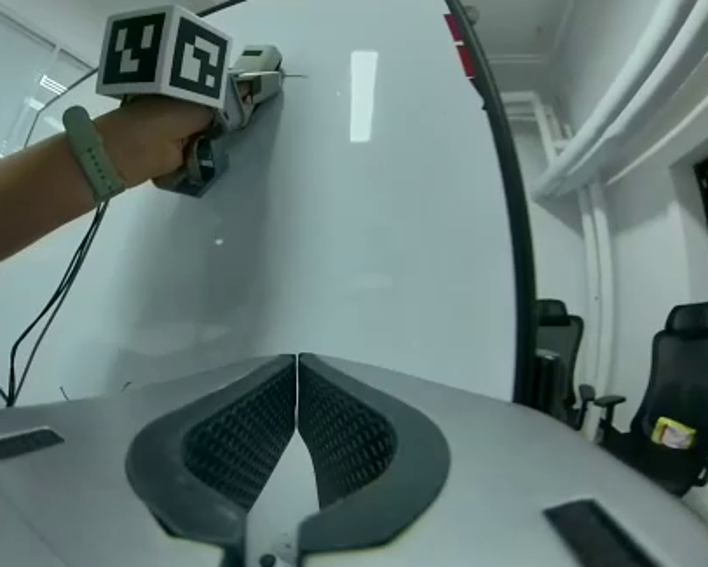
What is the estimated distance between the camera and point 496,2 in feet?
4.38

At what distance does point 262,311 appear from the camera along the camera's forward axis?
0.809 ft

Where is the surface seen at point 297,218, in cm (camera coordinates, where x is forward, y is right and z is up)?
(24.4, -5.4, 6.1)

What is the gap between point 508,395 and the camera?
8.76 inches

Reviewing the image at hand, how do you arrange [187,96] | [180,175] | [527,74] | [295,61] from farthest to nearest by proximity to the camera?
[527,74]
[295,61]
[180,175]
[187,96]

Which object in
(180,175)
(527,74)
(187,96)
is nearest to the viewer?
(187,96)

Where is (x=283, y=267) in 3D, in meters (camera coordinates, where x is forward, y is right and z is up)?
(0.245, -0.067, 0.014)

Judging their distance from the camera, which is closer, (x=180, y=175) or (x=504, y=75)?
(x=180, y=175)

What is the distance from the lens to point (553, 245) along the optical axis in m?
1.73

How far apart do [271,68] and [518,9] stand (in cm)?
280.0

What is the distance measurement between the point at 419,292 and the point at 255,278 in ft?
0.50

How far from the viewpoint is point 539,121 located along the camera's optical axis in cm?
209.9

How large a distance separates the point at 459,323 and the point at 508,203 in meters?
0.12

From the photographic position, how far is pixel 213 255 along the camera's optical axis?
10.02 inches

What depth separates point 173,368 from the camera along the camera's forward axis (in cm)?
25.8

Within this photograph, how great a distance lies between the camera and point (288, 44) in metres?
0.25

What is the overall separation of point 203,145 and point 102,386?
1.193ft

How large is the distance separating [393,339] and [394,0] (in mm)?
416

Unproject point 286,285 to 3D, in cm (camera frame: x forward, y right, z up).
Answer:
(24.4, -6.2, -0.3)

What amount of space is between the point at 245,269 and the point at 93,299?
27.1 centimetres

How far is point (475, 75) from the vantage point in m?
0.22

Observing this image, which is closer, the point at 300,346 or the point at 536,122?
the point at 300,346

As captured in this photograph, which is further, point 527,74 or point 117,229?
point 527,74
